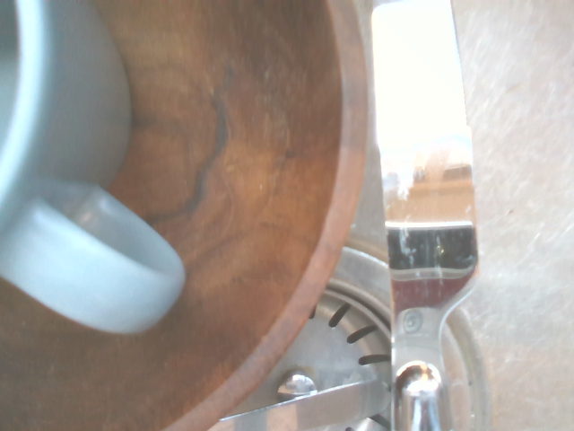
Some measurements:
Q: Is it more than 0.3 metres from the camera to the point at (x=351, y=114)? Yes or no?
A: No
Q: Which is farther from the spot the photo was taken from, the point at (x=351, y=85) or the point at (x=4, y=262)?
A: point at (x=351, y=85)
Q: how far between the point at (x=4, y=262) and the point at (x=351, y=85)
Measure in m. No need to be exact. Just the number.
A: 0.08
